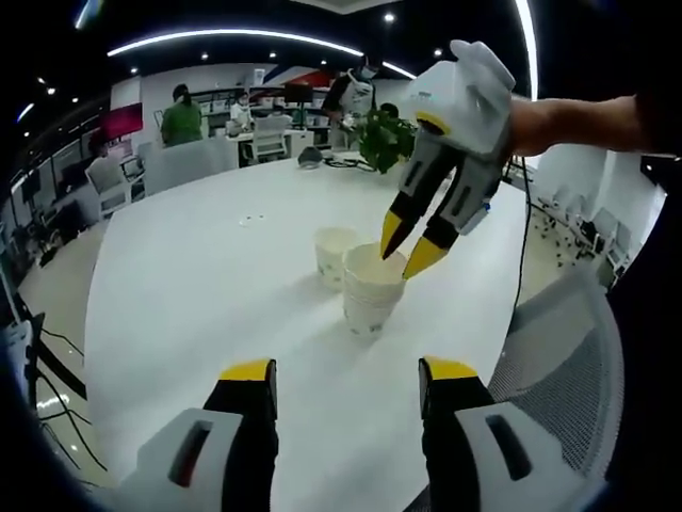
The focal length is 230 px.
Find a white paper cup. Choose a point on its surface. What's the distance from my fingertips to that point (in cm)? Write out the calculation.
Where the fingertips would meet: pixel (343, 343), depth ~ 12.4 cm
White paper cup: pixel (333, 240), depth ~ 33.9 cm
Forward = object depth - fingertip depth = 33.9 - 12.4 = 21.5 cm
Right of the fingertips ~ -2.0 cm
Down from the fingertips ~ -7.5 cm
Total distance = sqrt(forward**2 + right**2 + down**2) = sqrt(21.5**2 + (-2.0)**2 + (-7.5)**2) = 22.9 cm
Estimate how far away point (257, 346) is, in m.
0.269
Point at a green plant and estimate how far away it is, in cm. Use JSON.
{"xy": [387, 138], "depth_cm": 71.5}
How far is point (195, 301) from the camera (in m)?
0.312
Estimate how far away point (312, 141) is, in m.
3.080
